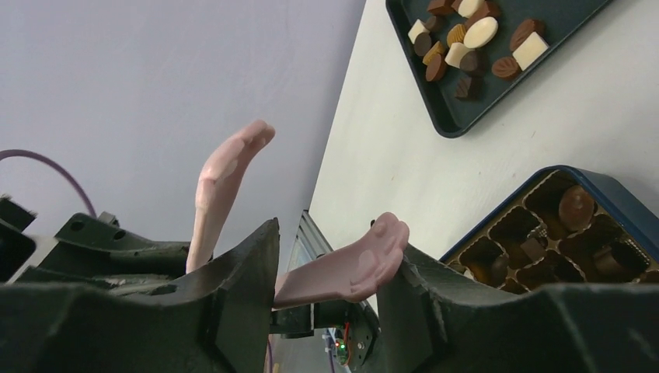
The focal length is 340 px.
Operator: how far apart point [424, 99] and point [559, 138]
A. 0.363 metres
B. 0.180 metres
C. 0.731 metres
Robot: B
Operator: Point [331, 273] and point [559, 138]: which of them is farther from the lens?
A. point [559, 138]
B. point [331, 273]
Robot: A
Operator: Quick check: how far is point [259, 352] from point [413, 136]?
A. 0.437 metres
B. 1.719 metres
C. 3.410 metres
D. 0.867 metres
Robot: A
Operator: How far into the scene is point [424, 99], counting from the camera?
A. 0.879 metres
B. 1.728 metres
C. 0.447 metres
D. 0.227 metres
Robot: C
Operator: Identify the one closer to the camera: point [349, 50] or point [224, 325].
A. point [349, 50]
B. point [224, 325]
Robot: B
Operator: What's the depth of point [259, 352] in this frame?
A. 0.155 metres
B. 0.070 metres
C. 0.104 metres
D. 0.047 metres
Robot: C
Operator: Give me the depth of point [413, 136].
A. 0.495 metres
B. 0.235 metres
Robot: A
